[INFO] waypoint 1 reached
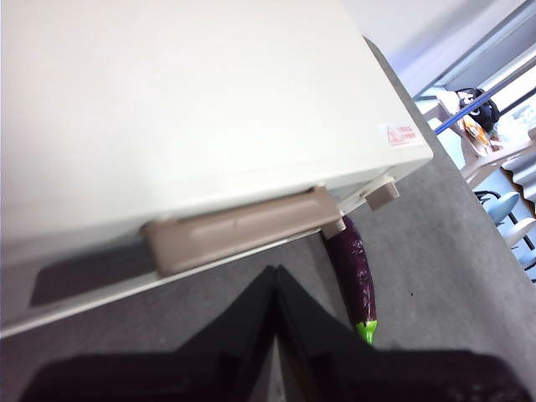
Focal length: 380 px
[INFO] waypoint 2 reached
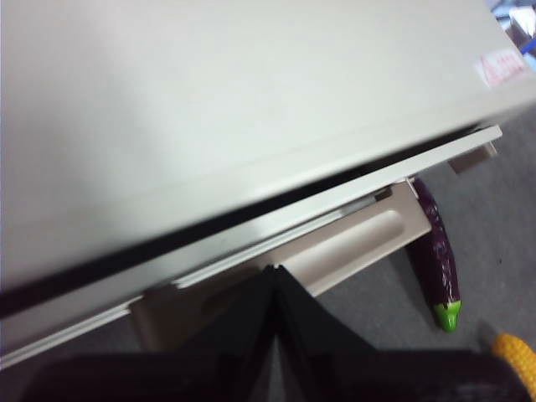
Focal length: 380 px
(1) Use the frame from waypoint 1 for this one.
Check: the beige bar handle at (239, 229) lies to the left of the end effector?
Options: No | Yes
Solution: Yes
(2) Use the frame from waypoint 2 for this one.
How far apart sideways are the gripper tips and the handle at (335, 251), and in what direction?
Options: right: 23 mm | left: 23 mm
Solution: right: 23 mm
